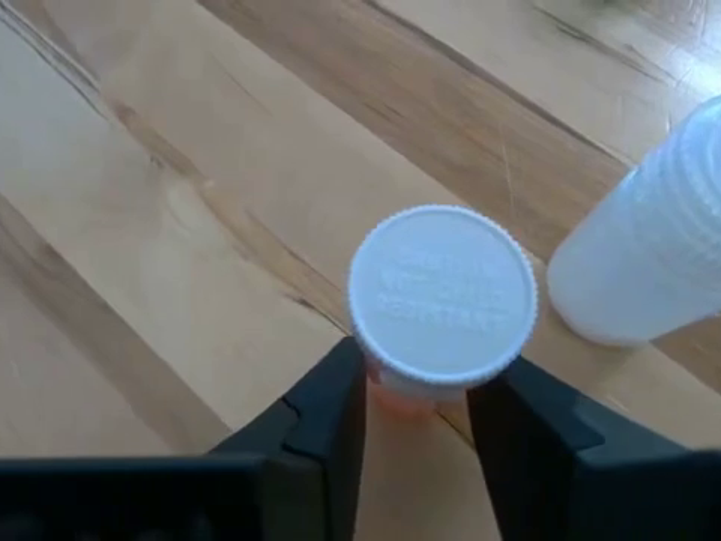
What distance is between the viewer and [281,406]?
7.3cm

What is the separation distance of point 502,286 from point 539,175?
0.09 meters

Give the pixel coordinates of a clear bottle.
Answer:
(703, 211)

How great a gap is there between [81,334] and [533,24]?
17.5 cm

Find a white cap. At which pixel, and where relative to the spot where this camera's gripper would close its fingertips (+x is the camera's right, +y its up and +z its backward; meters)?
(443,293), offset (-0.002, 0.015, 0.042)

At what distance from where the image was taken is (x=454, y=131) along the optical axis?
0.502 ft

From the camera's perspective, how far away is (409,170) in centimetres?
14.8

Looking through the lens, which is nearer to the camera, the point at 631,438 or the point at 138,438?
the point at 631,438

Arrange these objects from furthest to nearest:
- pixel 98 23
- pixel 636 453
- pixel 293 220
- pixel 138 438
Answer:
pixel 98 23 > pixel 293 220 > pixel 138 438 > pixel 636 453

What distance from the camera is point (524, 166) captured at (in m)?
0.15

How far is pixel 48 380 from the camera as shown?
0.405ft

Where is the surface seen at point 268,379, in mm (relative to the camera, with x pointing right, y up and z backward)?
(-23, -28, -125)

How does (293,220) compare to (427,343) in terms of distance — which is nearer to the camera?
(427,343)

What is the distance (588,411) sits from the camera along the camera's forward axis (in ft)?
0.23

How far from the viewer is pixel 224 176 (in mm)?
146

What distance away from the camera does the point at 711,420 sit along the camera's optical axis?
12.2 centimetres

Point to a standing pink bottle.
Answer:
(410, 398)

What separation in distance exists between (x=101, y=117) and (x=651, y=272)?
15.7 centimetres

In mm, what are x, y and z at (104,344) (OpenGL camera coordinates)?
(-66, -19, -127)
